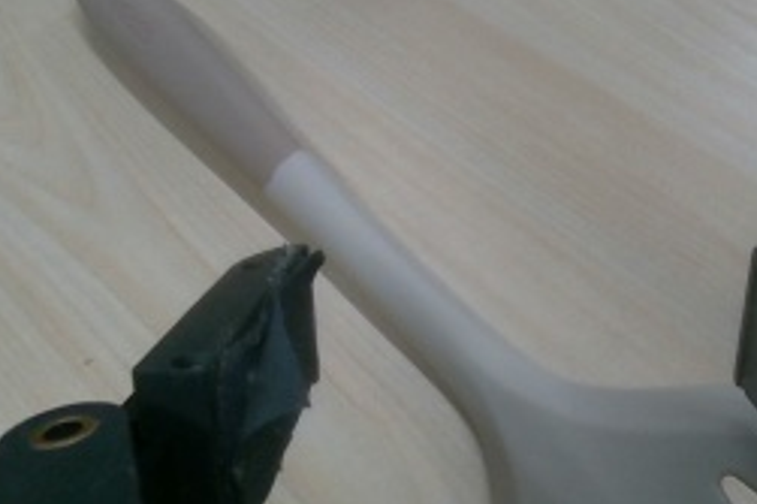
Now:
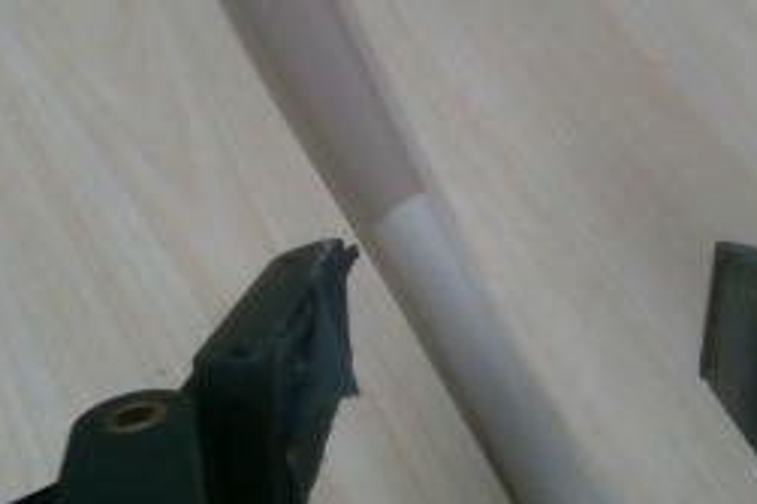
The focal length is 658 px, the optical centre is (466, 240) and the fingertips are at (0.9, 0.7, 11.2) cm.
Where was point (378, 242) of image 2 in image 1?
[270, 203]
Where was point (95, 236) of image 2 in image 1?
[11, 265]
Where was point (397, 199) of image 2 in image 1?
[277, 161]
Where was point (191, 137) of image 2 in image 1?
[91, 168]
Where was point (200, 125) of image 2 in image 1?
[98, 157]
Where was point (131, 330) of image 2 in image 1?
[54, 333]
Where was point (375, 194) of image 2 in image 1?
[265, 172]
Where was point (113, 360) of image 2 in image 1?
[40, 363]
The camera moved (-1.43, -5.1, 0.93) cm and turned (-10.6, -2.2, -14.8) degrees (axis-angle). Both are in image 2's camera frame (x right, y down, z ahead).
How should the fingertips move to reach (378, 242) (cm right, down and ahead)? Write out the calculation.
Match in image 1: (270, 203)
Lens distortion: small
Corrected for the turn = (270, 203) rotated by (10.6, 2.2, 14.8) degrees = (323, 33)
Parallax in y = 33 − 242 = -209 px
Pixels from centre = 33 − 240 = -207 px
Depth = (focal length × move down − pixels from centre × move ahead) ÷ parallax = (658 × (-5.1) − (-207) × 0.93) ÷ (-209) = (-3355.8 − (-192.51)) ÷ (-209) = -3163.29 ÷ (-209) = 15.1 cm
Right of the camera = (x − centre x) × depth ÷ focal length = (378 − 466) × 15.1 ÷ 658 = -2.0 cm
Down from the camera = (y − centre y) × depth ÷ focal length = (242 − 240) × 15.1 ÷ 658 = 0.0 cm
Offset = (right, down, depth) − fingertips = (-2.0, 0.0, 15.1) − (0.9, 0.7, 11.2) = (-2.9, -0.7, 3.9) cm
Between the fingers? no
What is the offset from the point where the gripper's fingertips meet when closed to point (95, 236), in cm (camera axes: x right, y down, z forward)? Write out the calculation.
Match in image 1: (11, 265)
Lens distortion: small
Corrected for the turn = (11, 265) rotated by (10.6, 2.2, 14.8) degrees = (60, 30)
Parallax in y = 30 − 236 = -206 px
Pixels from centre = 30 − 240 = -210 px
Depth = (focal length × move down − pixels from centre × move ahead) ÷ parallax = (658 × (-5.1) − (-210) × 0.93) ÷ (-206) = (-3355.8 − (-195.3)) ÷ (-206) = -3160.5 ÷ (-206) = 15.3 cm
Right of the camera = (x − centre x) × depth ÷ focal length = (95 − 466) × 15.3 ÷ 658 = -8.6 cm
Down from the camera = (y − centre y) × depth ÷ focal length = (236 − 240) × 15.3 ÷ 658 = -0.1 cm
Offset = (right, down, depth) − fingertips = (-8.6, -0.1, 15.3) − (0.9, 0.7, 11.2) = (-9.5, -0.8, 4.1) cm
Between the fingers? no
